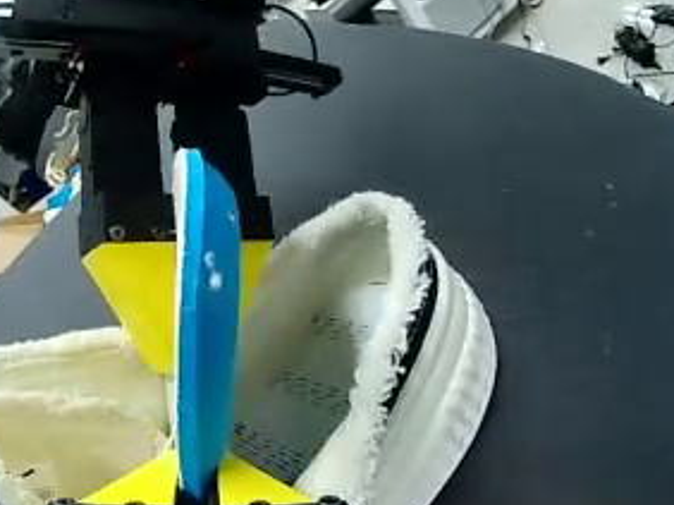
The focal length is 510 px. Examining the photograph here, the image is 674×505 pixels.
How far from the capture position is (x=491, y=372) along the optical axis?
141mm

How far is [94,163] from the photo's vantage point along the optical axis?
122mm

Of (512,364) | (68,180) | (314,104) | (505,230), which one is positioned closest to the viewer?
(512,364)

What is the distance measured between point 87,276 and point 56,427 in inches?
10.93

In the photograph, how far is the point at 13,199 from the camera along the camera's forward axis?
364.6cm

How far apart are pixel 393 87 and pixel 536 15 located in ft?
5.628

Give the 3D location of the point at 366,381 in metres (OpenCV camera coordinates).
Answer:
(0.008, 0.032, 0.124)

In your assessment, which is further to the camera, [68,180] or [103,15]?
[68,180]

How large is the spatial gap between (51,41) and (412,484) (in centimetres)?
15.2

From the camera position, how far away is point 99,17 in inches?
4.62

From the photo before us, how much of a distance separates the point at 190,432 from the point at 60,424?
0.048m

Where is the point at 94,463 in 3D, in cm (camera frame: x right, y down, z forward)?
(-6.4, 5.9, 11.8)

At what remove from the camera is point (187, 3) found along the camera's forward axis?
0.137 m

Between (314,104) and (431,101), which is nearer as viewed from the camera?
(431,101)

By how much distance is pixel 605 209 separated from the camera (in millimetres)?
160

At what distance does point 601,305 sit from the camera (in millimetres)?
141

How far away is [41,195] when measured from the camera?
3.817m

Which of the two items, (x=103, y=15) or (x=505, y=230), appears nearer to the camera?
(x=103, y=15)

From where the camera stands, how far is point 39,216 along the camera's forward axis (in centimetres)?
137.2

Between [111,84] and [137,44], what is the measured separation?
15mm

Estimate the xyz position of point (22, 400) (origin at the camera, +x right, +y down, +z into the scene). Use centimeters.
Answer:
(-8.1, 4.0, 11.0)

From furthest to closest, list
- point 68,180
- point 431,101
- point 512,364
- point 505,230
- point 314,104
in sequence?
point 68,180
point 314,104
point 431,101
point 505,230
point 512,364
